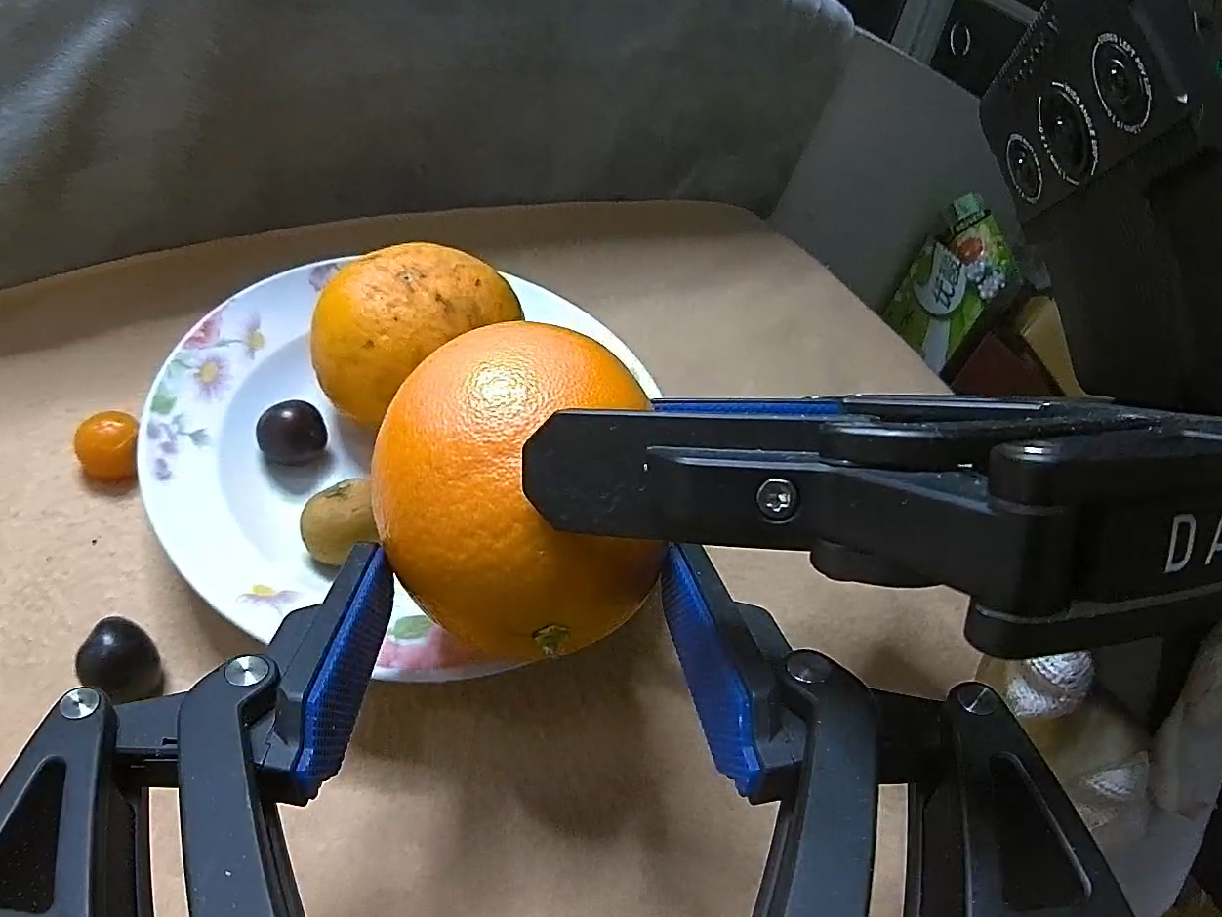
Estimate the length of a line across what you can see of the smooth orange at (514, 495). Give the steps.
Actual span ≈ 6.5 cm
Edges: (499, 324), (530, 658)
Span in the image = √((530 − 499)² + (658 − 324)²) = 335 px
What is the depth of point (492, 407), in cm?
10.5
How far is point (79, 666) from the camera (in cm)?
11.4
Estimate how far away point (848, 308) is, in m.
0.36
